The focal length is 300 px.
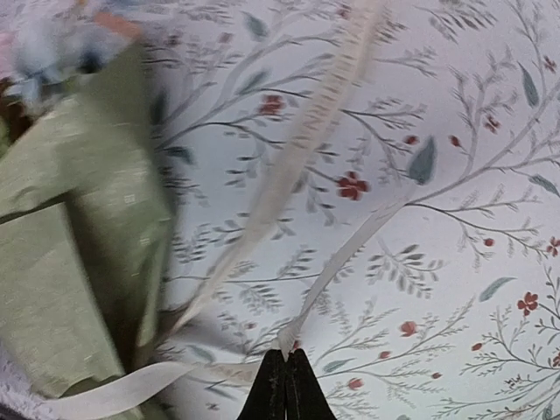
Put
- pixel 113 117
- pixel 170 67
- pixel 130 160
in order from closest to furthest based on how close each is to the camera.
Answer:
pixel 113 117
pixel 130 160
pixel 170 67

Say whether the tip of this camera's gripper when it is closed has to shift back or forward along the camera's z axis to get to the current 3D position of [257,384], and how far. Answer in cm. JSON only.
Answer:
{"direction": "back", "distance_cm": 2.3}

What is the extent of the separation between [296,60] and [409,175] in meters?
0.107

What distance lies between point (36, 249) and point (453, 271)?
27.2 cm

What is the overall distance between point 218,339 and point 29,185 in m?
0.169

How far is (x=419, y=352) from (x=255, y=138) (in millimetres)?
187

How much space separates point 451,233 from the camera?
0.171 m

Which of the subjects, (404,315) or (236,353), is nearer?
(404,315)

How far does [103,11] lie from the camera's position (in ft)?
0.729

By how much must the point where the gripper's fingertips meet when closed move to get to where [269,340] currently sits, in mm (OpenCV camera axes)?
(-10, 42, 104)

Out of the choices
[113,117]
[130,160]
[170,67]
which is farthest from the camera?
[170,67]

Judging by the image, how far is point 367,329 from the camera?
7.23 inches

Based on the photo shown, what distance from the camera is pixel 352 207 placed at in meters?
0.184

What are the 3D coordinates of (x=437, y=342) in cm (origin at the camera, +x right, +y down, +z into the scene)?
(10.8, 9.4, 17.4)

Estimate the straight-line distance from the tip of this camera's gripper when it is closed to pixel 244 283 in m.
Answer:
0.109

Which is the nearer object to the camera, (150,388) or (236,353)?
(150,388)

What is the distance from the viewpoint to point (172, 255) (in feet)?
0.687

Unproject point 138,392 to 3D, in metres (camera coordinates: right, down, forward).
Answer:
(-0.099, 0.127, 0.162)

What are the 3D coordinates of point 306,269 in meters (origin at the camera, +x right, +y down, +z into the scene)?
(0.016, 0.040, 0.191)

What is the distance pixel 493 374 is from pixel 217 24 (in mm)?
346

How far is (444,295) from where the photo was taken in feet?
0.566

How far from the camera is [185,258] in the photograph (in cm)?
20.8

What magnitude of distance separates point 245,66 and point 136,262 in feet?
0.529

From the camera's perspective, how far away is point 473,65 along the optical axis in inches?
6.38

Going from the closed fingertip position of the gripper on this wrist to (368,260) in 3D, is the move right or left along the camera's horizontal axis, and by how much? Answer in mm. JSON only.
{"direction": "right", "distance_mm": 54}

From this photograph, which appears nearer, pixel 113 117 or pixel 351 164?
pixel 113 117

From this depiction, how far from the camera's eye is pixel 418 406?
177 mm
